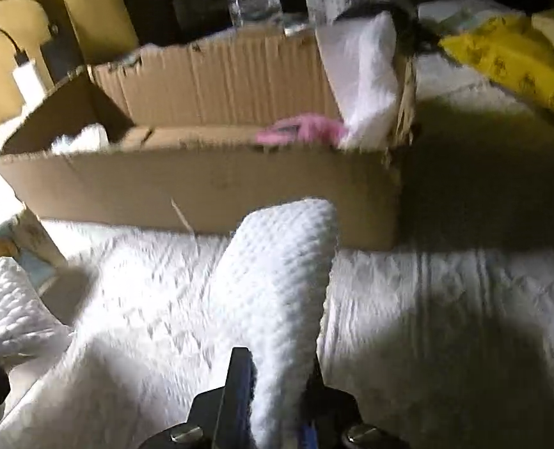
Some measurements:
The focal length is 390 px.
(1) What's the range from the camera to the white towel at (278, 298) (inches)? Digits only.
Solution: 4.3
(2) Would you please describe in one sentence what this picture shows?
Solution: A gripper holds a white textured cloth above a pale patterned surface, with an open cardboard box containing a pink item and some white material behind it.
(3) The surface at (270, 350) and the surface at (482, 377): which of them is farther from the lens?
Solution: surface at (482, 377)
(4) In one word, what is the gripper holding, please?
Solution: Cloth
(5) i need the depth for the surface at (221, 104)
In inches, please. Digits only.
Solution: 11.3
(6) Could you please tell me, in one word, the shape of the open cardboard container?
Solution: Rectangular
